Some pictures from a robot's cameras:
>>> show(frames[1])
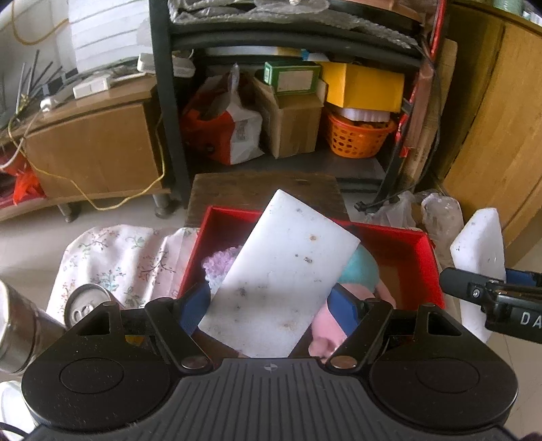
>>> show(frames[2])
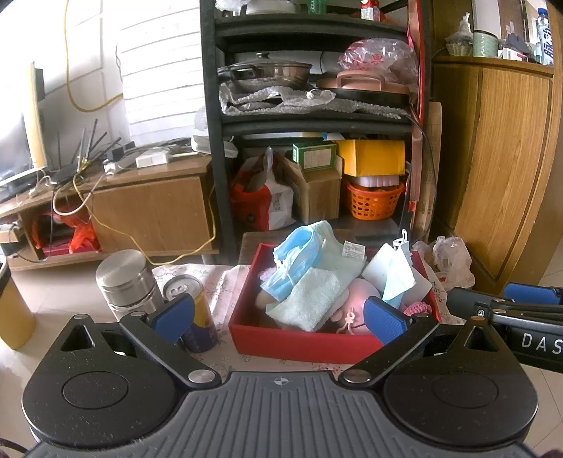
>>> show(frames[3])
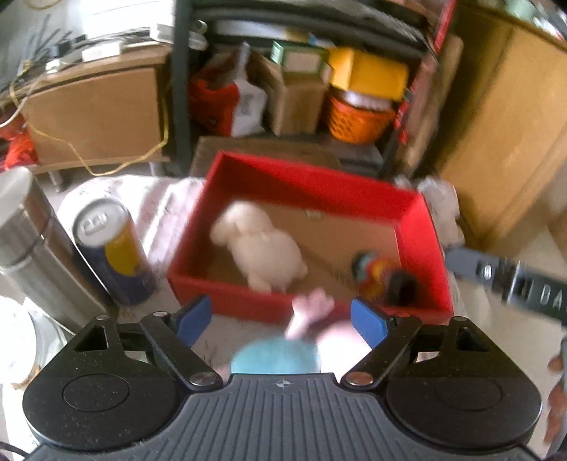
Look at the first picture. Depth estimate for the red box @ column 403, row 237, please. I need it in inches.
Approximately 11.6 in.
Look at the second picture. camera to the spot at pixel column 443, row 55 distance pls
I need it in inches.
Somewhere near 27.4 in.
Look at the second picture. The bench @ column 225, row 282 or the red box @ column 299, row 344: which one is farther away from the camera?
The bench, I'd say.
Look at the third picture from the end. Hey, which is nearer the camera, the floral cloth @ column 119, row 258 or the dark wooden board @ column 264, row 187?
That would be the floral cloth.
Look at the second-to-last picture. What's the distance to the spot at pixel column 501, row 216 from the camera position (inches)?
Close to 22.2 in.
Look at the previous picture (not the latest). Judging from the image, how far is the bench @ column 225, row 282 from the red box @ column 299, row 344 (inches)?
Straight line: 8.5 in.
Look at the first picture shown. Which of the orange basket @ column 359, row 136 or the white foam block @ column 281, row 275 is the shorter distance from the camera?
The white foam block is closest.
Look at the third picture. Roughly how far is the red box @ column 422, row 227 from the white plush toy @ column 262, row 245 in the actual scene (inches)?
About 8.4 in apart.
